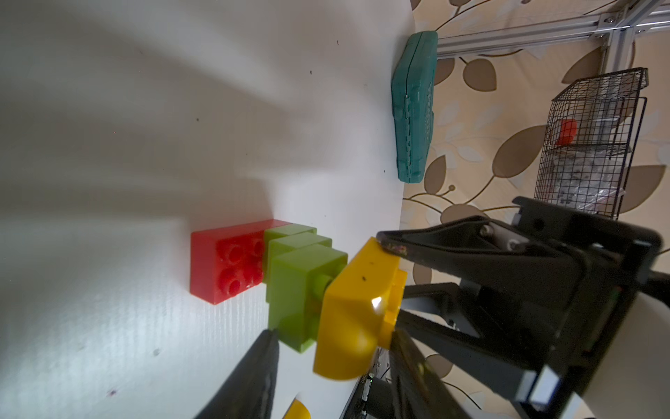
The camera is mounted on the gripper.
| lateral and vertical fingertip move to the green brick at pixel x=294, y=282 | Left: 2 cm and up: 2 cm. |
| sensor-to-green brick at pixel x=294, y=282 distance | 9 cm. |
